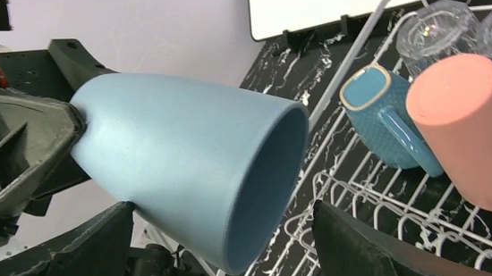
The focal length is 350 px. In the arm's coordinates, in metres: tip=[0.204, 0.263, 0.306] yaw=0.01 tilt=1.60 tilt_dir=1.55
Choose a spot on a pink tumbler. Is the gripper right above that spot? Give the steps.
Pink tumbler: at (457, 101)
Going straight down, the gripper lands at: (221, 209)
Offset right in the picture ≈ 0.091 m
Offset up in the picture ≈ 0.104 m
Picture right, in the arm's axes = (cos(yaw), sin(yaw)) = (cos(0.01), sin(0.01)) = (1.000, 0.010)
Picture up, in the arm's axes = (-sin(yaw), cos(yaw)) = (-0.010, 1.000)
Move = offset right × picture right + offset up × picture up = 0.091 × (1.000, 0.010) + 0.104 × (-0.010, 1.000) = (0.090, 0.105) m
New position = tip + move = (0.204, 0.263) + (0.090, 0.105) = (0.294, 0.368) m
Length of the move = √(0.090² + 0.105²) = 0.138 m
Lined up (within 0.02 m)? 0.138 ≥ 0.02, so no
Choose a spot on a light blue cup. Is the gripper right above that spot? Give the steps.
Light blue cup: at (374, 95)
Going straight down, the gripper lands at: (221, 209)
Offset right in the picture ≈ 0.040 m
Offset up in the picture ≈ 0.185 m
Picture right, in the arm's axes = (cos(yaw), sin(yaw)) = (cos(0.01), sin(0.01)) = (1.000, 0.010)
Picture up, in the arm's axes = (-sin(yaw), cos(yaw)) = (-0.010, 1.000)
Move = offset right × picture right + offset up × picture up = 0.040 × (1.000, 0.010) + 0.185 × (-0.010, 1.000) = (0.038, 0.185) m
New position = tip + move = (0.204, 0.263) + (0.038, 0.185) = (0.242, 0.448) m
Length of the move = √(0.038² + 0.185²) = 0.189 m
Lined up (within 0.02 m)? 0.189 ≥ 0.02, so no
